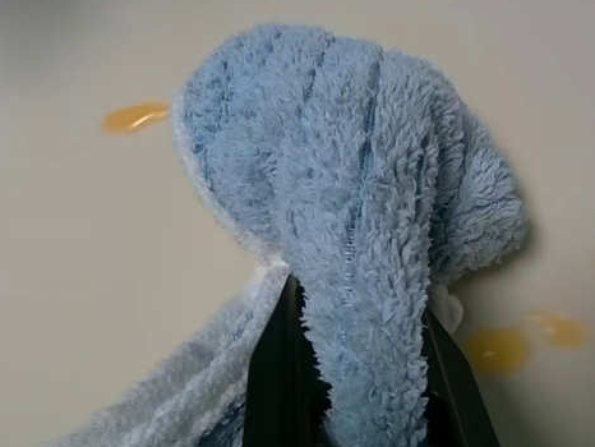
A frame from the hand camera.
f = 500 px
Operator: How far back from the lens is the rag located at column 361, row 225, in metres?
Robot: 0.107 m
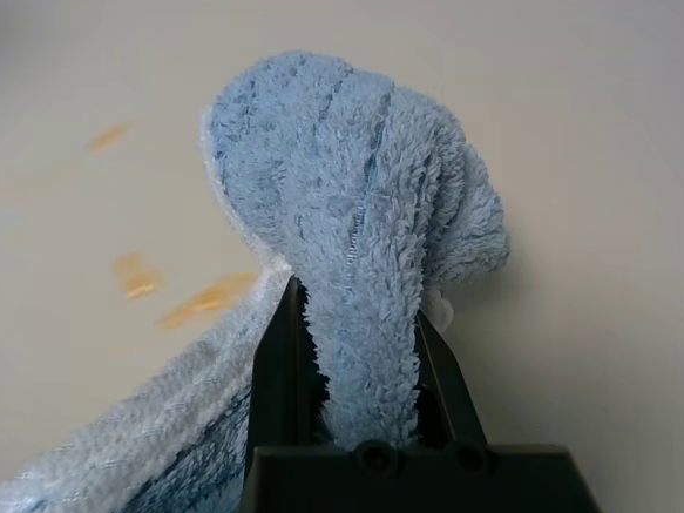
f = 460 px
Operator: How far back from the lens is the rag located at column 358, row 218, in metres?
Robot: 0.110 m
